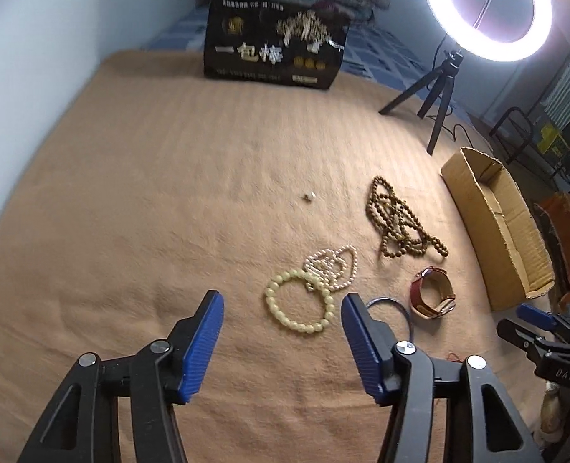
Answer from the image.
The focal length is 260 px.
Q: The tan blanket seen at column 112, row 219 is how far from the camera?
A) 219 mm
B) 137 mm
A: A
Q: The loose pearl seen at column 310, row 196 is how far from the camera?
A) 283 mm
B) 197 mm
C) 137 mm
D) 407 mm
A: A
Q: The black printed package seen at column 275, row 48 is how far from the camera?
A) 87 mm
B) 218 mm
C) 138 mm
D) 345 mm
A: D
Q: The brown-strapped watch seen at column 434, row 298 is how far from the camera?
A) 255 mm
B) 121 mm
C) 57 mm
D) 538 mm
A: A
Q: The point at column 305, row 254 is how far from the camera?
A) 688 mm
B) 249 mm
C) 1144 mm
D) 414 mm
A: B
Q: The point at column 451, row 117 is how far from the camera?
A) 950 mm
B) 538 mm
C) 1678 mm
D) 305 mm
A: B
